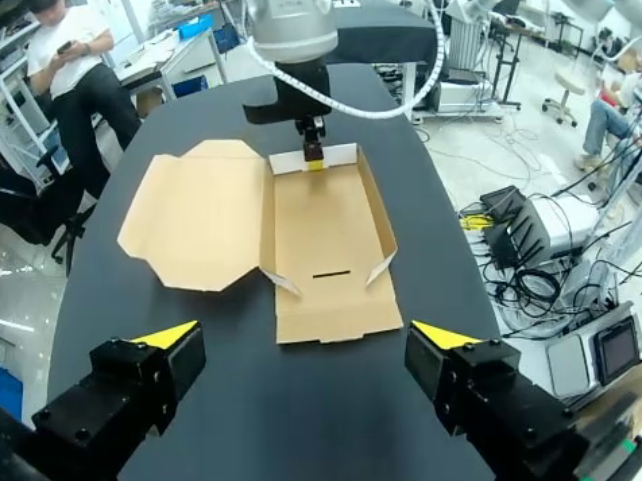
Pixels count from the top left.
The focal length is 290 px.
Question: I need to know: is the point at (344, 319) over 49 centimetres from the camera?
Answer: nope

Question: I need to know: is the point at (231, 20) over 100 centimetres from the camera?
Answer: yep

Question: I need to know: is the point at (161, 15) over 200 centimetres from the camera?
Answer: yep

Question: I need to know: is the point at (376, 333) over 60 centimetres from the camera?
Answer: nope

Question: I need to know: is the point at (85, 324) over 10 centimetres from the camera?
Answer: yep

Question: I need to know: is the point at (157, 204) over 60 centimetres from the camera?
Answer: nope

